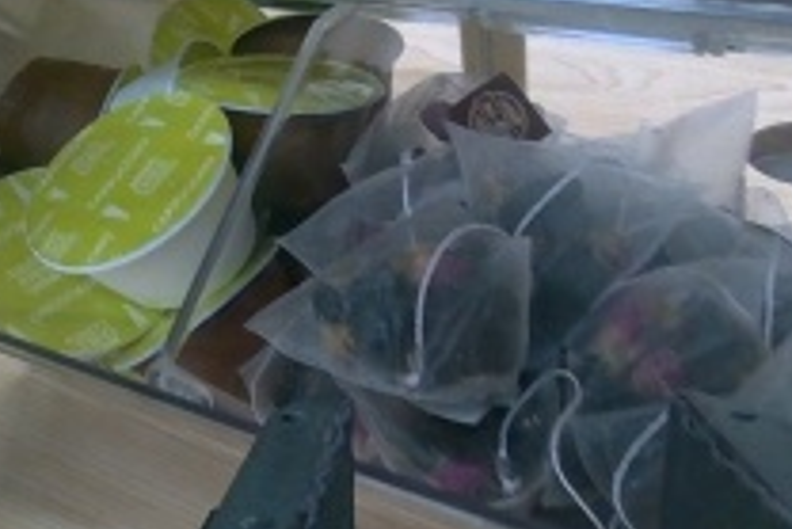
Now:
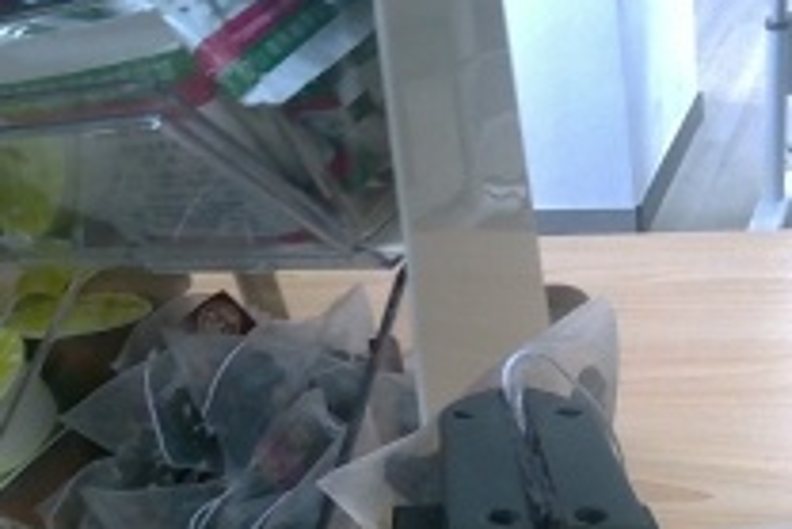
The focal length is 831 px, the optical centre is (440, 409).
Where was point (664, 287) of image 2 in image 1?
out of view
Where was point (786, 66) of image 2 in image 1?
out of view
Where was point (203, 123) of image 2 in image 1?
out of view
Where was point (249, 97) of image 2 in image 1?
out of view
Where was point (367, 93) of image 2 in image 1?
out of view
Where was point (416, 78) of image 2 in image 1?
out of view
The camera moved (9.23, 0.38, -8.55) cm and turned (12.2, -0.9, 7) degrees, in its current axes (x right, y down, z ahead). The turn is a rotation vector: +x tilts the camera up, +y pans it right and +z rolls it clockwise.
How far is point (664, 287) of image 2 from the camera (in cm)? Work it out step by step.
In image 1: out of view, so can't triangulate
Estimated depth ≈ 42.6 cm
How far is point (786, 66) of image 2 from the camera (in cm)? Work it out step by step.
In image 1: out of view, so can't triangulate
Estimated depth ≈ 163.1 cm
